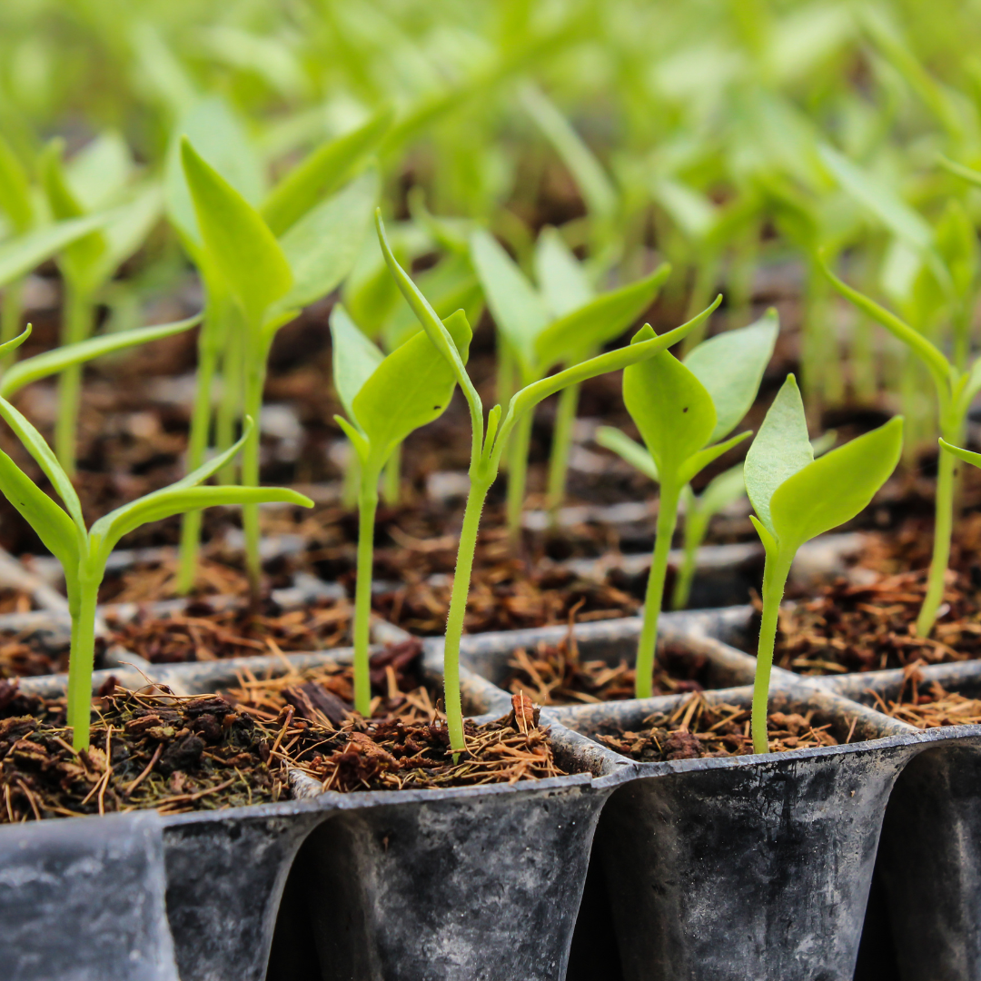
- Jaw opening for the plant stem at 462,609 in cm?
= 0.2
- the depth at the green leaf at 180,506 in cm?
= 21.8
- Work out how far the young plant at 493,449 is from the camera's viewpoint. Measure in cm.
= 22.1
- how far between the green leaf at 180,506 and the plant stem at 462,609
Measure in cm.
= 4.1
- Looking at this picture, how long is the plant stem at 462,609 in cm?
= 3.7
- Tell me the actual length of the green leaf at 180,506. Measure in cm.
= 2.9
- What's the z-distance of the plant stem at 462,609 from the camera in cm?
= 22.7
